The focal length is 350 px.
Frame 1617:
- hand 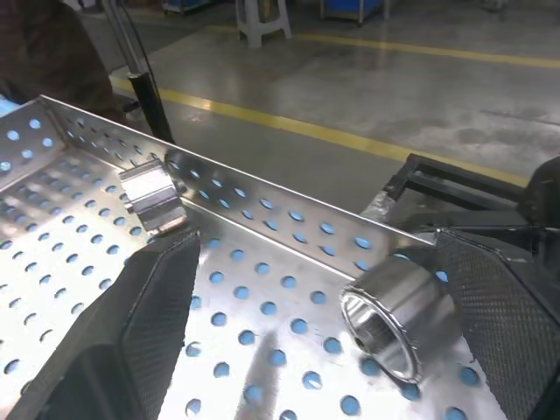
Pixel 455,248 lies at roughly 9cm from the camera.
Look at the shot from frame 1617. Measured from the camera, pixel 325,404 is 12cm away.
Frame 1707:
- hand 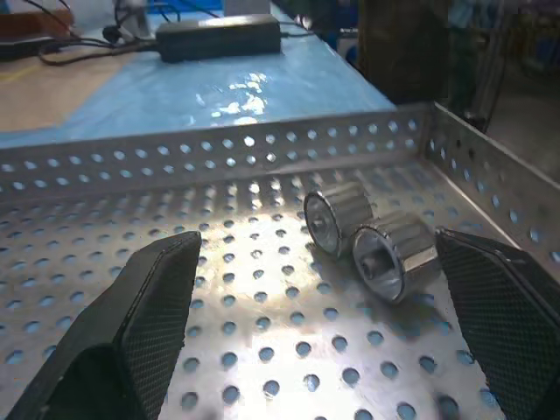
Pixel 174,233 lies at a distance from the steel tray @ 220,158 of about 6cm.
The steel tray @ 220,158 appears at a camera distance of 24cm.
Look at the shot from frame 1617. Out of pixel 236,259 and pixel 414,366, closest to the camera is pixel 414,366.
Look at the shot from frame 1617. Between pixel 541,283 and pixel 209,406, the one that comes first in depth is pixel 541,283.
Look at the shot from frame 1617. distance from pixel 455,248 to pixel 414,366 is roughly 5cm
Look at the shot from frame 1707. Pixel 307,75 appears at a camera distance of 48cm.
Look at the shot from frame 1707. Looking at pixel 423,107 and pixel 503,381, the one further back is pixel 423,107.
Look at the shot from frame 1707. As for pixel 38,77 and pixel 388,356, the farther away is pixel 38,77.
